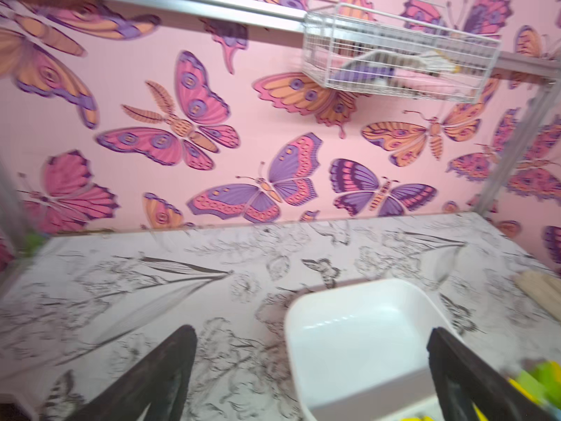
gripper pushed 10 centimetres where it points... still short of the white tub @ (355, 346)? Yes.
Which way, and how far, should the hand shift sideways to be centered on the white tub @ (355, 346), in centimetres? Roughly is fine. Right: 7 centimetres.
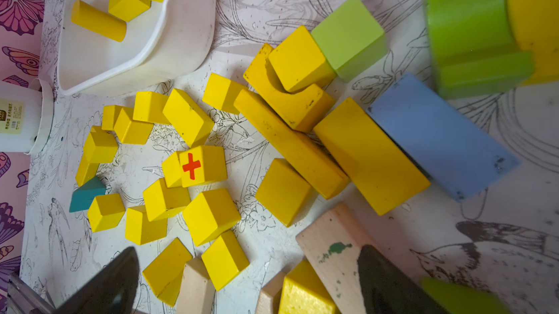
gripper pushed 5 centimetres where it points... still short of the cross cube? Yes.
Which way, and how far, should the hand shift sideways to be centered on the cross cube, in centimetres? Roughly is fine. Left: 4 centimetres.
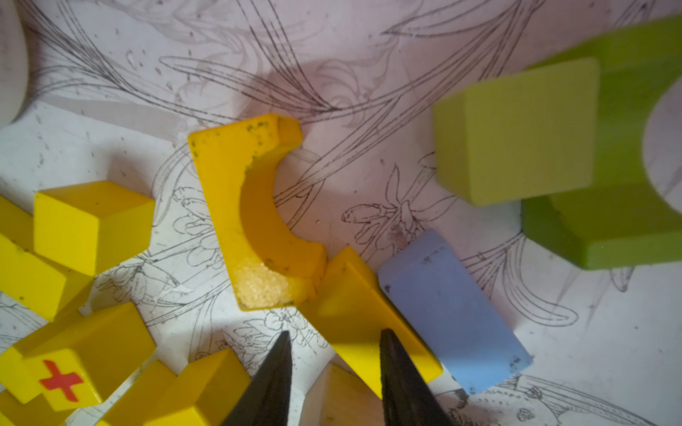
Which way, and how far, should the hand shift sideways to be centered on the blue block @ (454, 313), in centimetres? Roughly is fine. Right: 4 centimetres.
